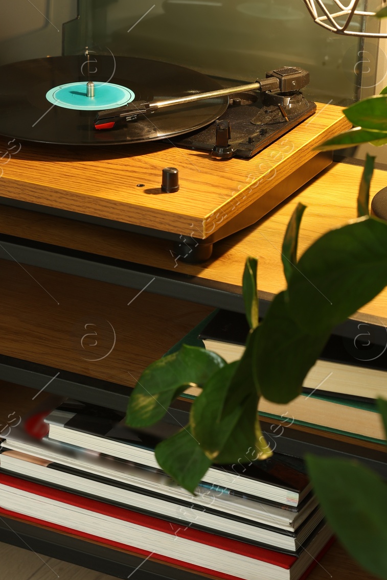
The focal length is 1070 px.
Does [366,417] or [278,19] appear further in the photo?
[278,19]

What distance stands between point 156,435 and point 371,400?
29 cm

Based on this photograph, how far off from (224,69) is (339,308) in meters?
1.19

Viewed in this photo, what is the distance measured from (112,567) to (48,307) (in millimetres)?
322

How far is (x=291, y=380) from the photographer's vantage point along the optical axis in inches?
15.3

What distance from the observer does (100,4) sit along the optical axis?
61.2 inches

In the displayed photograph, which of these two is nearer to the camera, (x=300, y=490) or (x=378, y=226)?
(x=378, y=226)

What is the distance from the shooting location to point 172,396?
0.54 metres

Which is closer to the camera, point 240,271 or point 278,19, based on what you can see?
point 240,271

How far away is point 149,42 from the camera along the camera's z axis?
5.07 feet

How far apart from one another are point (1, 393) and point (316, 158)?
24.5 inches

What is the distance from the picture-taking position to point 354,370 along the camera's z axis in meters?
1.05

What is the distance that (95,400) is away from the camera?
1.16 meters

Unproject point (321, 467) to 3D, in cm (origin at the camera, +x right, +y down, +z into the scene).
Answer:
(3, 4, 27)

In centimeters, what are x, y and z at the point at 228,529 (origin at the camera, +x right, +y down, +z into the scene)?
(4, 26, 121)

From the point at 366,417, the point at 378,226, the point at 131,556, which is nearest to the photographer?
the point at 378,226

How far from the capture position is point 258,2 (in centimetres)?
144

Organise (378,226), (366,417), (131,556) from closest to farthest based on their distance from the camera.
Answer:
(378,226), (366,417), (131,556)

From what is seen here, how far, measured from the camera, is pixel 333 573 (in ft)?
4.06

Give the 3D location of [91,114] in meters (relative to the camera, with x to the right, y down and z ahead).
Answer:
(-0.11, -0.19, 1.18)

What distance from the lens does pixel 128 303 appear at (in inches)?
54.4

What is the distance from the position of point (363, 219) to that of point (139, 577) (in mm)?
925

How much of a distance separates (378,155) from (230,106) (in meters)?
0.29
